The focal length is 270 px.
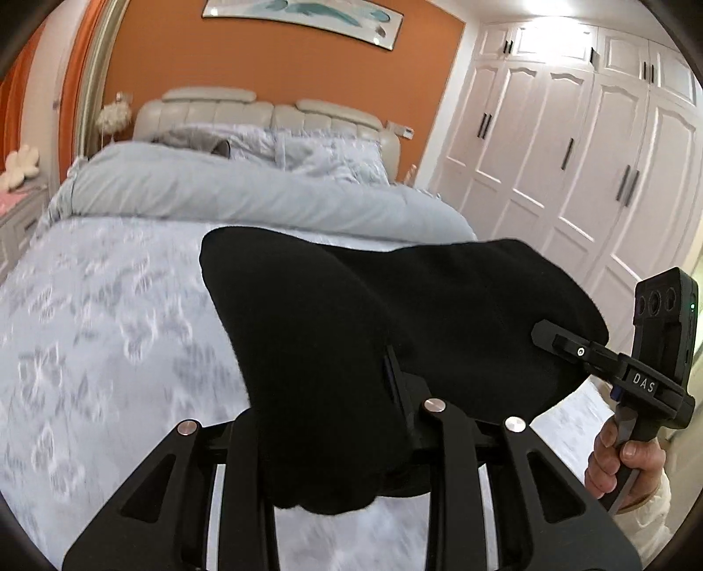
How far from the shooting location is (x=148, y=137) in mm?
833

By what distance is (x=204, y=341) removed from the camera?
0.415m

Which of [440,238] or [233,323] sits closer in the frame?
[233,323]

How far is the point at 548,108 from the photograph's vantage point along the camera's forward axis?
1.114 metres

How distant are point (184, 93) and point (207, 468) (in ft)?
6.405

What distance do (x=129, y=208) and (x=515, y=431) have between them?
1036mm

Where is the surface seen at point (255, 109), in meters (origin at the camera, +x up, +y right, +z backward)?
(1.113, -0.597, -1.376)

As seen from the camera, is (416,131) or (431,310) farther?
(416,131)

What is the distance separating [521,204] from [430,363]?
1817mm

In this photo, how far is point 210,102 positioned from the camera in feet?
4.051

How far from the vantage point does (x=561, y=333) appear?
0.142m

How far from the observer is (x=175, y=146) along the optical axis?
0.895m

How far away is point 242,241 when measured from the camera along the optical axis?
0.148 metres

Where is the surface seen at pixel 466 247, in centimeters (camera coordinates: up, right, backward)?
(3.2, 9.8, -21.1)

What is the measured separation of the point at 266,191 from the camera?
830 millimetres

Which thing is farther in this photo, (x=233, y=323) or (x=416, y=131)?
(x=416, y=131)

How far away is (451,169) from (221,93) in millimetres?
1920
